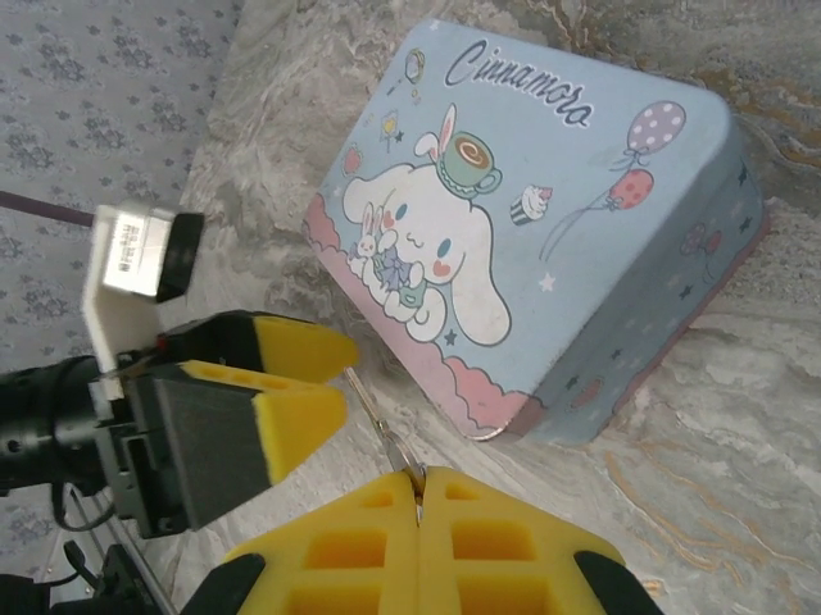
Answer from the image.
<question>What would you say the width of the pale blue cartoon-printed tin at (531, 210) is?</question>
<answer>12.8cm</answer>
